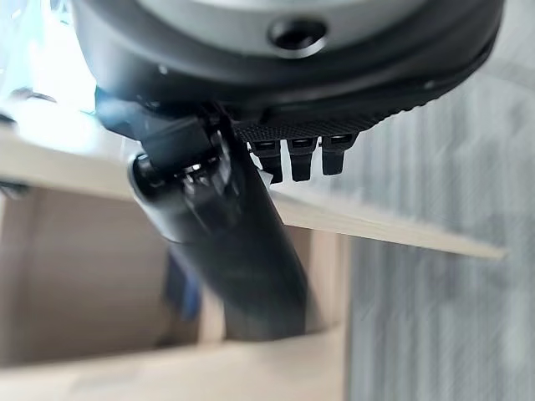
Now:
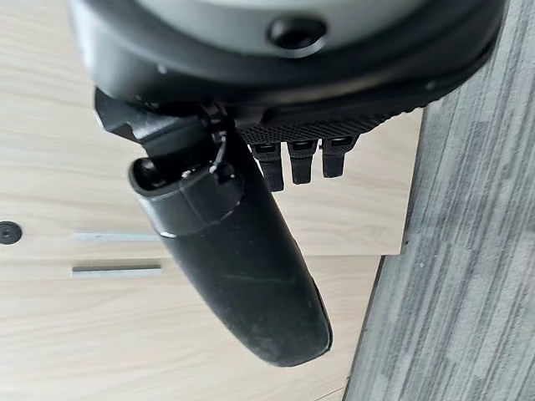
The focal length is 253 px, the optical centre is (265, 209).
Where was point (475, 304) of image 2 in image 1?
[425, 373]
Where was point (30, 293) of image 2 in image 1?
out of view
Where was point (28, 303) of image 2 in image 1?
out of view
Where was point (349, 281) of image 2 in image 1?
[317, 363]
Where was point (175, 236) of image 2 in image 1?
on the gripper
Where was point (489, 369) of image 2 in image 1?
out of view
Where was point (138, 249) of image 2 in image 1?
[113, 365]
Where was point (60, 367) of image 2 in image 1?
out of view
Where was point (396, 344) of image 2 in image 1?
out of view
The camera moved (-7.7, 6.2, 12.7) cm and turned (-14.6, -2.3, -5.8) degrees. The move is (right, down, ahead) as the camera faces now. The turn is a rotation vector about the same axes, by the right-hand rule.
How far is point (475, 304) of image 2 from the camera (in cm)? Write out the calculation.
In image 1: (425, 373)
Lens distortion: small
Without the rotation = (425, 373) rotated by (14.6, 2.3, 5.8) degrees = (406, 309)
Parallax in x = 406 - 475 = -69 px
Pixels from centre = 406 - 265 = 141 px
Depth = (focal length * move right - pixels from centre * move ahead) / parallax = (253 * (-7.7) - 141 * 12.7) / (-69) = (-1948.1 - 1790.7) / (-69) = -3738.8 / (-69) = 54.2 cm
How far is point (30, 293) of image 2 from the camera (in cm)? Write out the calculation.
In image 1: out of view, so can't triangulate
Estimated depth: about 29.1 cm
